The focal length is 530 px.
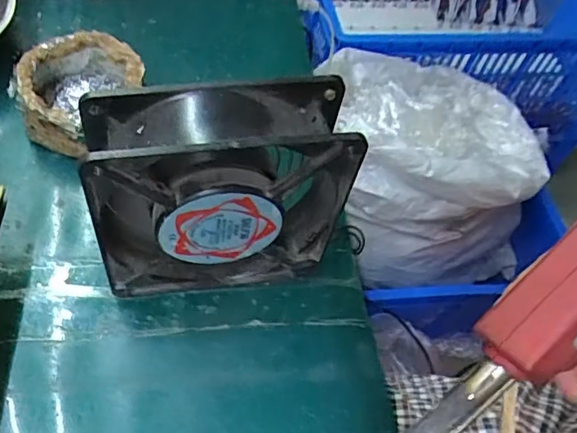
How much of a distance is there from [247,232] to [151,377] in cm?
9.3

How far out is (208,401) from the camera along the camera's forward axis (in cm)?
26.8

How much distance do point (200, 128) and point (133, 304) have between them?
0.12 metres

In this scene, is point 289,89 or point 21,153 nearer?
point 289,89

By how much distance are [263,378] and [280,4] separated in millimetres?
349

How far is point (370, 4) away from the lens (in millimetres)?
1432

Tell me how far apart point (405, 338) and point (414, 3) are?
3.281 ft

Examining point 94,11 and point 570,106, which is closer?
point 94,11

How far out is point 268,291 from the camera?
1.017ft

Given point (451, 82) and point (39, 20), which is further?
point (451, 82)

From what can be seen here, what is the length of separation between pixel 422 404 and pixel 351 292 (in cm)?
14.1

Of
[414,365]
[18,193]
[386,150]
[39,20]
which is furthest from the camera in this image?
[414,365]

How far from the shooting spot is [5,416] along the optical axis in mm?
243

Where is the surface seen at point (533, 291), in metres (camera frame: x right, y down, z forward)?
(0.094, 0.030, 0.223)

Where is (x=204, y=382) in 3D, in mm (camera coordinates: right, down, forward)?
(-45, 88, 272)

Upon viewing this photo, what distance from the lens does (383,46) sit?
103.9 cm

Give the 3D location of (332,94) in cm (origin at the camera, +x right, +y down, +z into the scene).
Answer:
(1.9, -5.5, 24.7)

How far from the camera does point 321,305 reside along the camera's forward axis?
0.31 m

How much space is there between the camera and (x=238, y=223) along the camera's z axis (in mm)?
255

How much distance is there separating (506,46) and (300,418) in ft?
3.43

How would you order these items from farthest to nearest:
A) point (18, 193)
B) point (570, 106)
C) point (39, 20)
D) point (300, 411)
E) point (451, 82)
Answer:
point (570, 106), point (451, 82), point (39, 20), point (18, 193), point (300, 411)

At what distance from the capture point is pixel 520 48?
3.725ft

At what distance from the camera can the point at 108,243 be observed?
0.844ft
